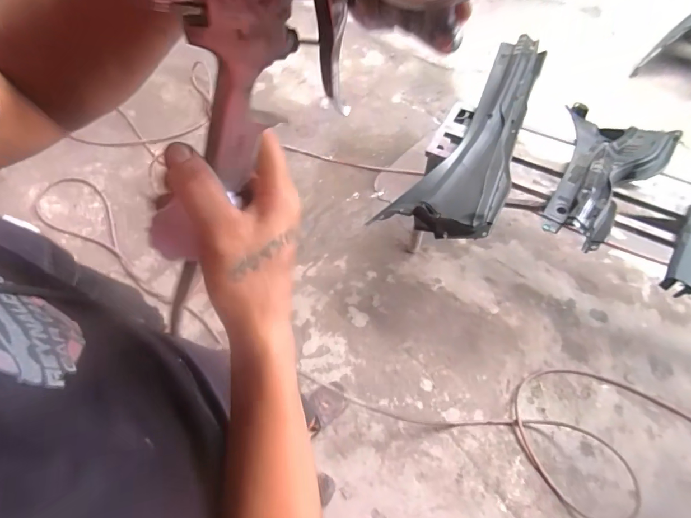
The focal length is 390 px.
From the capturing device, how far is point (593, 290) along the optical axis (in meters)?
1.488

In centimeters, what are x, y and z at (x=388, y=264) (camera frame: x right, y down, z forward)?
(18.0, 2.5, 161.9)

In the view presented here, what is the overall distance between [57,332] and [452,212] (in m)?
1.010

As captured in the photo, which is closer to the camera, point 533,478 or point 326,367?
point 533,478

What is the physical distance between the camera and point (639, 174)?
110.4cm

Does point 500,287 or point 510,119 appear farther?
point 500,287

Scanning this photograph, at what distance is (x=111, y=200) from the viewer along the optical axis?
5.780ft

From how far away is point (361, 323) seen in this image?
152.6 cm

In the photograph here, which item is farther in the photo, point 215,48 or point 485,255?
point 485,255

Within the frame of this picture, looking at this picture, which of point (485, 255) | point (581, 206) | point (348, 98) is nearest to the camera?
point (581, 206)

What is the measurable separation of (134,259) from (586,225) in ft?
5.357

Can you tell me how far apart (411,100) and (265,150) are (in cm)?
193.9

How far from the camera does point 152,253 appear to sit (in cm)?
163.6

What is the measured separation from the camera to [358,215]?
179.0cm

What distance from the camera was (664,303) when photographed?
143.1cm

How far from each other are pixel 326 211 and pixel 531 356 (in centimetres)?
100.7

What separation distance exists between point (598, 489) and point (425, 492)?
53.6cm

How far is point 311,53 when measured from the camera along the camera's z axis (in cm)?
207.9

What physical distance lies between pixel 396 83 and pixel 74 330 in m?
2.111

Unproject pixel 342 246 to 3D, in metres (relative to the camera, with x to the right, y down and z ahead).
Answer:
(-0.013, -0.054, 1.654)

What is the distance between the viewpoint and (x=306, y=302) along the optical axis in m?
1.487

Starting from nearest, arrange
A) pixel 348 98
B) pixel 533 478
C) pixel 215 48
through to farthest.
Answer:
pixel 215 48, pixel 533 478, pixel 348 98

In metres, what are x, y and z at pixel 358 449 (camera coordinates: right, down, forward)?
(0.042, 0.630, 1.276)
